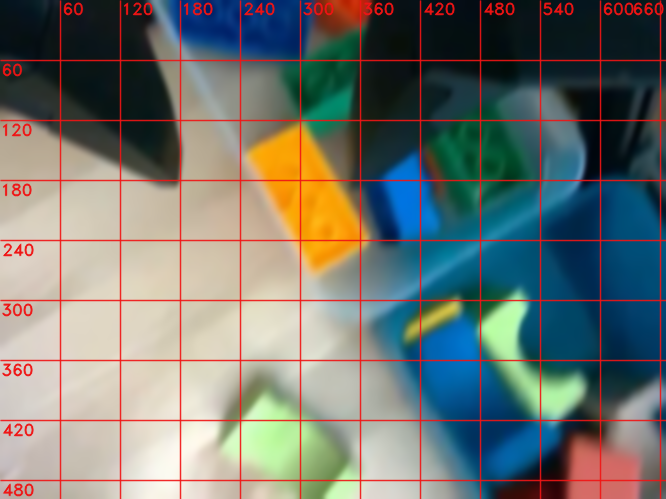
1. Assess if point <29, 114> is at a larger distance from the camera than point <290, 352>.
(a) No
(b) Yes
(a)
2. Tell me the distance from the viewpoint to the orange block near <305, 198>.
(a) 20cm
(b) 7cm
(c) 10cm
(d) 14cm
(a)
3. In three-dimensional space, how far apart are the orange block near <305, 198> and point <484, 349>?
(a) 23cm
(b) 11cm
(b)
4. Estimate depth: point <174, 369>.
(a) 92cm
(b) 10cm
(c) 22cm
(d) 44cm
(c)
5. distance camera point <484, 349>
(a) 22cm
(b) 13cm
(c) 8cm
(a)
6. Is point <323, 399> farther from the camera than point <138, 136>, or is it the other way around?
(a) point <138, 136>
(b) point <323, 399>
(b)
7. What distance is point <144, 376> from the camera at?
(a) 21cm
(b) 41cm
(a)
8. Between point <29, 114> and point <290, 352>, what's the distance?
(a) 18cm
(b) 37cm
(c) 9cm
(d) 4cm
(a)
